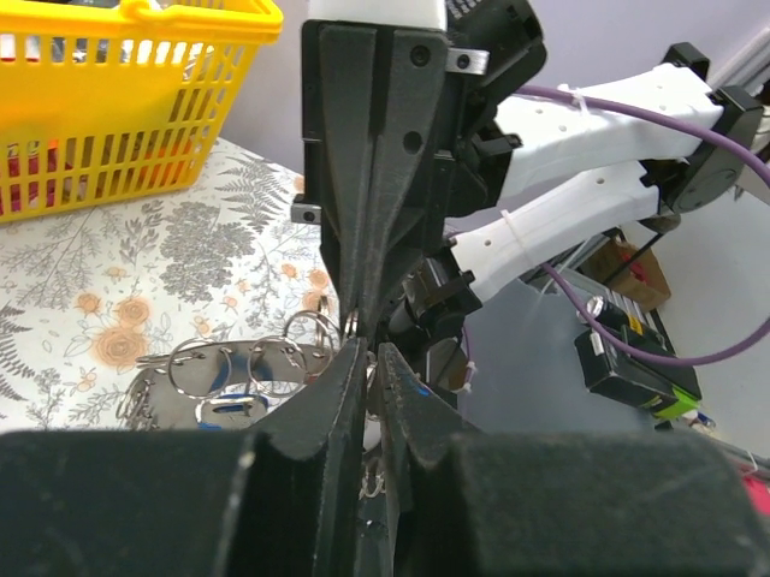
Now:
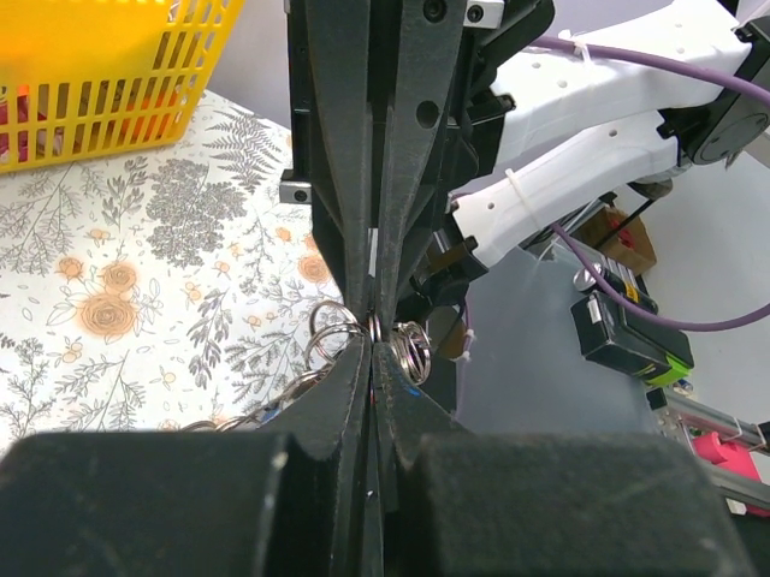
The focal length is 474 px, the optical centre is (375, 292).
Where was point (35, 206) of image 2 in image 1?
[59, 246]
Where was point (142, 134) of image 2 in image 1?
[158, 179]
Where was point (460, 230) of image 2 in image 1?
[458, 265]
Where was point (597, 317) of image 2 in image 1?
[600, 350]
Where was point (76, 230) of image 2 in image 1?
[95, 268]
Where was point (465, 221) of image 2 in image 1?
[462, 257]
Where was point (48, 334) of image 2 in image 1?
[65, 365]
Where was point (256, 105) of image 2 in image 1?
[266, 151]
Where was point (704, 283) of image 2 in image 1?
[720, 316]
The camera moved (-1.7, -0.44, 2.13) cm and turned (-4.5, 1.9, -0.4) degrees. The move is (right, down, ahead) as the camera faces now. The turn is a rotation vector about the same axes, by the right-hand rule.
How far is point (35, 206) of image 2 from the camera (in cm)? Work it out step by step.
Match in image 1: (59, 246)
Lens distortion: small
With the camera's turn undone = (59, 246) rotated by (4.5, -1.9, 0.4) degrees = (33, 204)
Parallax in x = 33 - 35 = -2 px, too small to triangulate
Depth by eye ≈ 42.7 cm
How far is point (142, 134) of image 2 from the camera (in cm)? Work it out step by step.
Match in image 1: (158, 179)
Lens distortion: small
With the camera's turn undone = (158, 179) rotated by (4.5, -1.9, 0.4) degrees = (134, 135)
Parallax in x = 134 - 142 = -8 px, too small to triangulate
Depth by eye ≈ 49.1 cm
